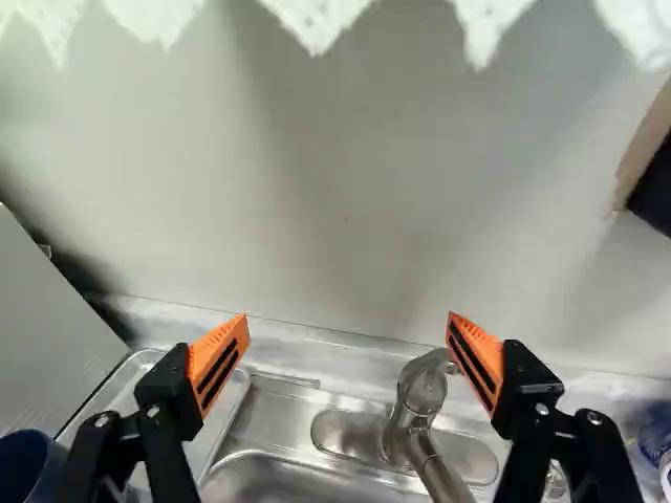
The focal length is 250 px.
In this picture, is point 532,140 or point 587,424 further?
point 532,140

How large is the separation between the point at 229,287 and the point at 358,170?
274mm

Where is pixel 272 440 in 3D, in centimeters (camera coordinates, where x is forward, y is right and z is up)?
(36.8, -10.8, -26.6)

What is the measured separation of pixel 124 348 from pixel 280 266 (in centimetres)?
34.0

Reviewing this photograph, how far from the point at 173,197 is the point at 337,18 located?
0.843 ft

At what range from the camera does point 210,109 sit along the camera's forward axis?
23.1 centimetres

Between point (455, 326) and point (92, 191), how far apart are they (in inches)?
17.76

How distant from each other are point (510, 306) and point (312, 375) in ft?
1.06

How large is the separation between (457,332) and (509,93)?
0.18m

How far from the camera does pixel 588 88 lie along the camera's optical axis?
0.566 feet

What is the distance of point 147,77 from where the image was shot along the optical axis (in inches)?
8.78

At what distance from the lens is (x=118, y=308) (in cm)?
44.5

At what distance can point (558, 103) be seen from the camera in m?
0.18

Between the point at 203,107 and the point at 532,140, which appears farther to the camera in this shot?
the point at 203,107

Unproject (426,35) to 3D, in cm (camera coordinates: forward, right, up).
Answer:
(17.3, 5.7, 15.9)

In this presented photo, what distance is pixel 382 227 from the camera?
273mm

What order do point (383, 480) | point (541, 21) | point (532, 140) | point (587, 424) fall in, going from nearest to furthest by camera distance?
point (587, 424) < point (541, 21) < point (532, 140) < point (383, 480)

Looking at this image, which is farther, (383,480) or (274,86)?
(383,480)

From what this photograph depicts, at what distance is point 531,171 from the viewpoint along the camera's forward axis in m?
0.21

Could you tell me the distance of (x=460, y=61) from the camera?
7.03 inches

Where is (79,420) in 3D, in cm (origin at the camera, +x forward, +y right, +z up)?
(36.5, -40.4, -24.3)

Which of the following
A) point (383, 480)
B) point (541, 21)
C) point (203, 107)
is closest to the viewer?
point (541, 21)

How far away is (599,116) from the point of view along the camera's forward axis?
18.1 cm
